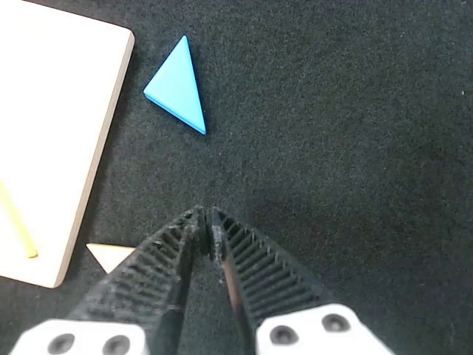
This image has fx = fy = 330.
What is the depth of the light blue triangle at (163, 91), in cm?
14.9
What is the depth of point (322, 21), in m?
0.172
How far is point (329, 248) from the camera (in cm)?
15.8
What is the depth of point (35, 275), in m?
0.144
